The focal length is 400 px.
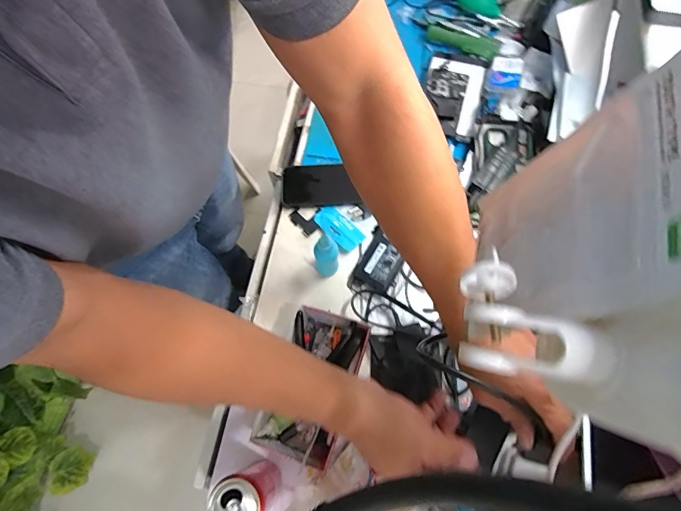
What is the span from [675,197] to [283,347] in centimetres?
30.2

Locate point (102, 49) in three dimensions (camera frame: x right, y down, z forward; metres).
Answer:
(-0.135, -0.117, 0.222)

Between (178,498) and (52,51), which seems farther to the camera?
(178,498)

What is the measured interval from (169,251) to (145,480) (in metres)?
0.987

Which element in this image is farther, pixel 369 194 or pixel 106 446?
pixel 106 446

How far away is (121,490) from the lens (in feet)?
3.884

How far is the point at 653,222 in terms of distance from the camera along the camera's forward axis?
0.164 m

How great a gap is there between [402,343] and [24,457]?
3.259 ft

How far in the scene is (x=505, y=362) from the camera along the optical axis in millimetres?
189

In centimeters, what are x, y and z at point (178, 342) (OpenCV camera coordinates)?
(-13.9, 7.4, 33.8)

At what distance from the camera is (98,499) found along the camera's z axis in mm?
1180

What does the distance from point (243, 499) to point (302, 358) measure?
0.521ft

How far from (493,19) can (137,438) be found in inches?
59.99

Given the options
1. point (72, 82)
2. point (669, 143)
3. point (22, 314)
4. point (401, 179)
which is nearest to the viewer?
point (669, 143)

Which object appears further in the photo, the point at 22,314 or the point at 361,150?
the point at 361,150

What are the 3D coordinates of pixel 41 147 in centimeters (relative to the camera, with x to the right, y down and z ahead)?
(-17.1, -6.2, 22.3)

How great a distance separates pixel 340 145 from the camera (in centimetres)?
37.7

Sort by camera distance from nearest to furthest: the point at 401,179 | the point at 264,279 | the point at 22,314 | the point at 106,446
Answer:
1. the point at 22,314
2. the point at 401,179
3. the point at 264,279
4. the point at 106,446

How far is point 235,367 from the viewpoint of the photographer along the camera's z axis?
1.129ft

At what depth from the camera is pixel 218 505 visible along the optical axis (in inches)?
15.41

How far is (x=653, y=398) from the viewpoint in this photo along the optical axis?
0.531 feet

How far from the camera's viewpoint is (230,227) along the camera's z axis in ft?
2.903

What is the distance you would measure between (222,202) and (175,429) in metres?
1.048
